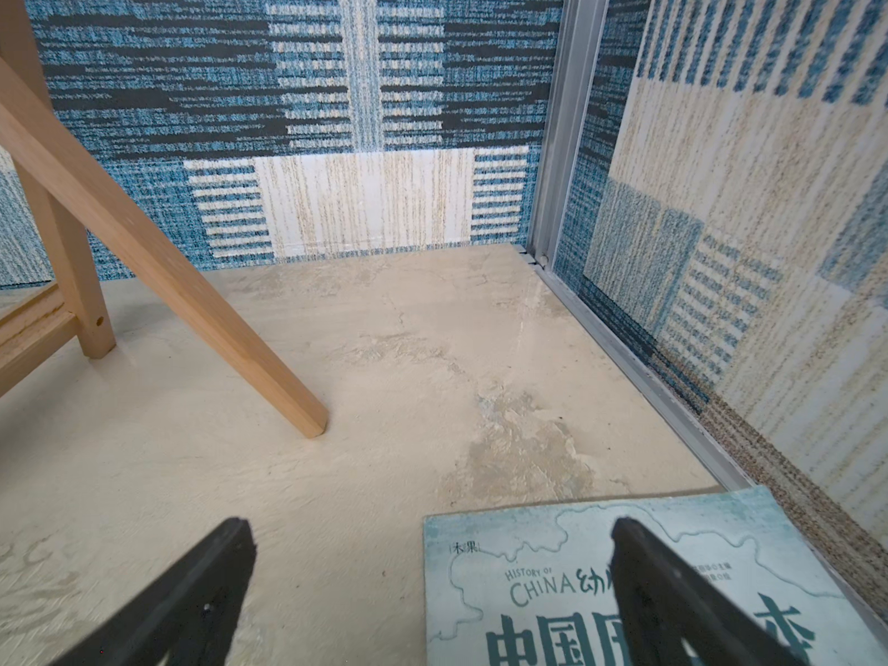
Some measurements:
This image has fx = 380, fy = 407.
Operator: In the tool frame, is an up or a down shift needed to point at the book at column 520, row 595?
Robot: down
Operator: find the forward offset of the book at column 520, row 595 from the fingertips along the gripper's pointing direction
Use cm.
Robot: 4.5cm
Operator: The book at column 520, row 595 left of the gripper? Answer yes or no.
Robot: no
